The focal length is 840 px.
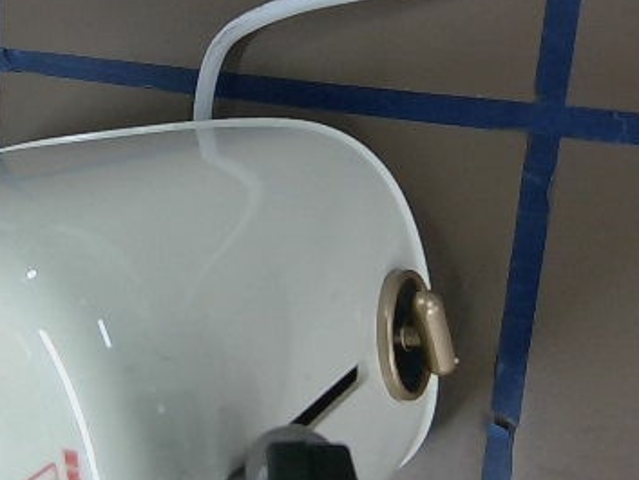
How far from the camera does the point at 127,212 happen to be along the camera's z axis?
0.189 meters

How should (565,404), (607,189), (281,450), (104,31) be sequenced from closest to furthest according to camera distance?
(281,450) < (607,189) < (565,404) < (104,31)

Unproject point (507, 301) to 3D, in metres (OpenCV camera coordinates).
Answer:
(0.062, 0.020, 0.289)

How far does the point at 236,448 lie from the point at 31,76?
23.9 cm

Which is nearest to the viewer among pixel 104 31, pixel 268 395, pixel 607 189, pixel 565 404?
pixel 268 395

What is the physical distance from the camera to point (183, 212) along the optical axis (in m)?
0.199

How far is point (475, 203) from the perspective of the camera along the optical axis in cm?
28.6

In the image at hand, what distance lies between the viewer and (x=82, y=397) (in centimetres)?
16.1

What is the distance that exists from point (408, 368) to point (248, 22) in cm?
13.4

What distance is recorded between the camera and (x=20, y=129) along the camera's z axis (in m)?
0.366

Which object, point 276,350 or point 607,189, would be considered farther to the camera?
point 607,189

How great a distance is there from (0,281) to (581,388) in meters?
0.195

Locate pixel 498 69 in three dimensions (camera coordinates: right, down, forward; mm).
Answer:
(57, -55, 273)

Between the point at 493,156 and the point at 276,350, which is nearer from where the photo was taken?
the point at 276,350

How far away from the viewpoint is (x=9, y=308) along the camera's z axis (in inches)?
6.52

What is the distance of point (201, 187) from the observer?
0.696ft

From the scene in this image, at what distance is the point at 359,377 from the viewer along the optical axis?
0.768 feet

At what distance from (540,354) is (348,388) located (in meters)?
0.089

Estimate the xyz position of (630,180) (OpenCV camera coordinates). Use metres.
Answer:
(0.094, -0.018, 0.265)

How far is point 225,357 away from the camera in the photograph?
0.591ft

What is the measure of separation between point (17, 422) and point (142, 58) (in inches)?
7.68

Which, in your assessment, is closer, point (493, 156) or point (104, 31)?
point (493, 156)

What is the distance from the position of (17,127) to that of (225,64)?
0.114 metres
